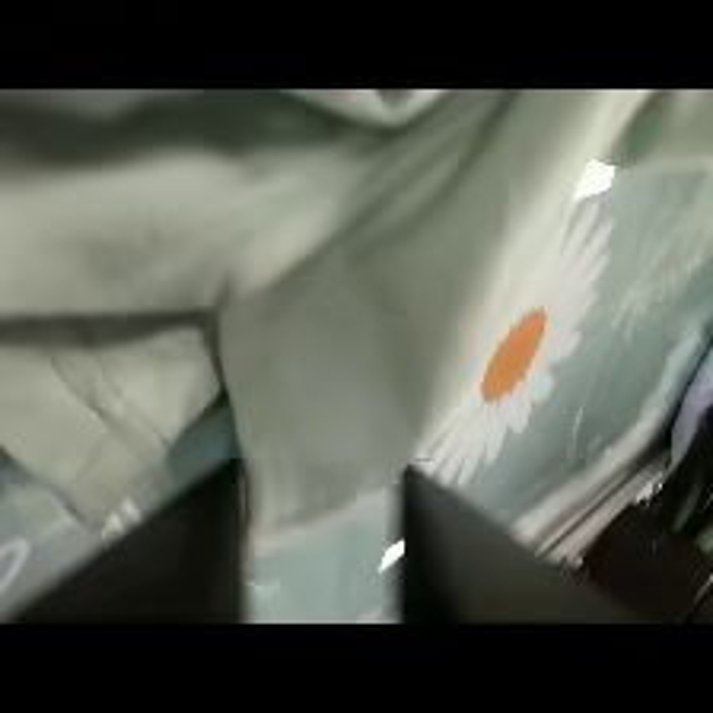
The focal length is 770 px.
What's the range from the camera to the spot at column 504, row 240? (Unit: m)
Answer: About 0.226m
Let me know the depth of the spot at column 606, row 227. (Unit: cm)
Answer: About 28.5cm
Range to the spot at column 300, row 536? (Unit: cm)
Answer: About 23.4cm
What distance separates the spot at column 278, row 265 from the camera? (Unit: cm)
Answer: About 16.4cm
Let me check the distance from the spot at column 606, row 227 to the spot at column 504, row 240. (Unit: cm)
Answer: About 7.9cm
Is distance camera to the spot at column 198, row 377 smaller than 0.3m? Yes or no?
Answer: Yes
